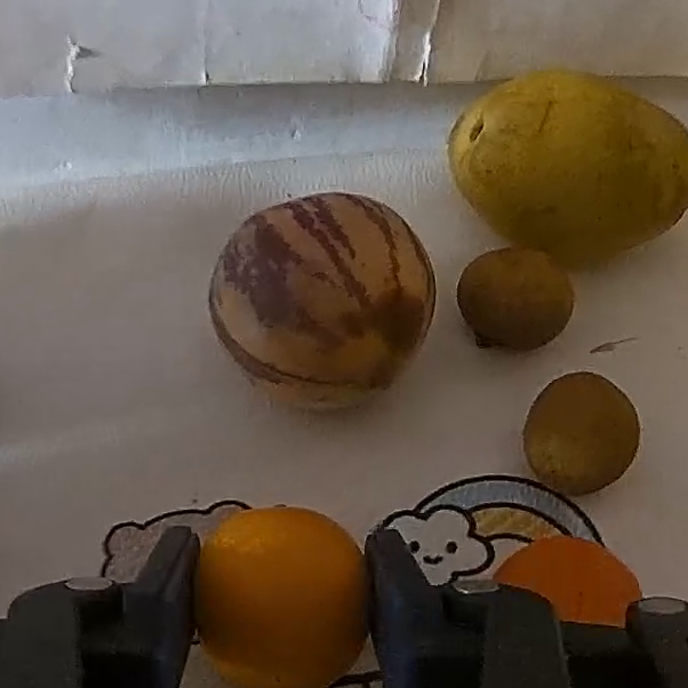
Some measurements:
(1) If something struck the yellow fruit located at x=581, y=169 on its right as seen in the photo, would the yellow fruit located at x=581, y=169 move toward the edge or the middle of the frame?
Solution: the middle
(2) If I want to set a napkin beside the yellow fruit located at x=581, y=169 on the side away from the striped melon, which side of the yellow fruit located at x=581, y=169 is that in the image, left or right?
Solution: right
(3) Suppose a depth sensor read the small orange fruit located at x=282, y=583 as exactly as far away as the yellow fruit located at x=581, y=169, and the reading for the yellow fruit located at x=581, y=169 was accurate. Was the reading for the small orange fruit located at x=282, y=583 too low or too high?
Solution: too high
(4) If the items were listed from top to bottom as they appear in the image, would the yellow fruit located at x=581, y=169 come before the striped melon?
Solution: yes
